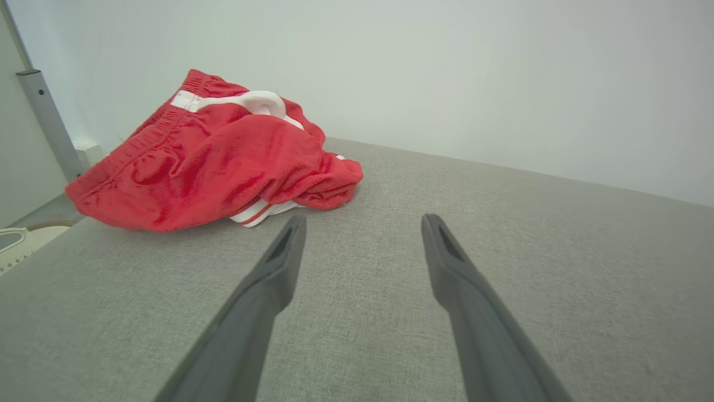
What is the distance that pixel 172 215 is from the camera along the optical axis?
0.777ft

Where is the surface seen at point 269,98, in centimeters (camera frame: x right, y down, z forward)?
(-8.5, -10.0, 28.1)

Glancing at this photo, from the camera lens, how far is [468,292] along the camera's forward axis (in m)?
0.073

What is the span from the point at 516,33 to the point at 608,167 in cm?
34.9

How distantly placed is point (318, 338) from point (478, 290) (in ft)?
0.480

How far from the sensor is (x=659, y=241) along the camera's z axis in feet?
0.983

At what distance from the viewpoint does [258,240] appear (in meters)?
0.254

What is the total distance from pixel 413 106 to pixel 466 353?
59.8cm

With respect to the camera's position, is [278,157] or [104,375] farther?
[278,157]

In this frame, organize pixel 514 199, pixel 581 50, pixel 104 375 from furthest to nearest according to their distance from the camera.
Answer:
pixel 581 50, pixel 514 199, pixel 104 375

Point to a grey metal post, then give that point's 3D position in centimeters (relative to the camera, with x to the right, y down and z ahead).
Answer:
[47,117], at (-76.6, -20.7, 68.1)

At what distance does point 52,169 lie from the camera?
729 millimetres

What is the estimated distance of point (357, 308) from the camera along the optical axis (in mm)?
205

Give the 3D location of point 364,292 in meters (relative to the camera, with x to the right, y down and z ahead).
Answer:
(0.006, 0.071, 0.216)

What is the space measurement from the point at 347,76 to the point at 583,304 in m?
0.557

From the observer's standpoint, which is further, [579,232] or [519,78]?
[519,78]

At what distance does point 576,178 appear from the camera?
0.612 m

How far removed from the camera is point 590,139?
572 millimetres
